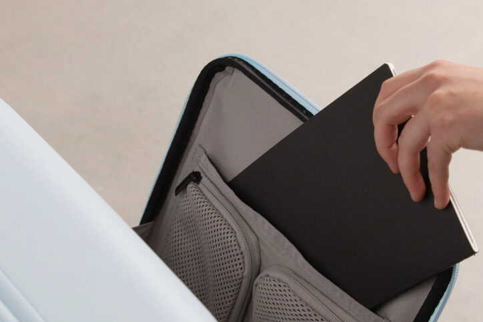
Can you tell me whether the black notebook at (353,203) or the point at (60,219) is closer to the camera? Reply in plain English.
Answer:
Between the black notebook at (353,203) and the point at (60,219), the one more in the foreground is the point at (60,219).
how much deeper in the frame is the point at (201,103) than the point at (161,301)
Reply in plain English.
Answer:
From the viewpoint, the point at (201,103) is farther than the point at (161,301) by approximately 40.7 centimeters.
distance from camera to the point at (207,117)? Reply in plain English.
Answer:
Looking through the camera, the point at (207,117) is about 101.0 centimeters away.
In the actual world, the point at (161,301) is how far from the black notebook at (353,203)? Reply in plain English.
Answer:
The real-world distance between the point at (161,301) and the black notebook at (353,203) is approximately 31.7 centimeters.
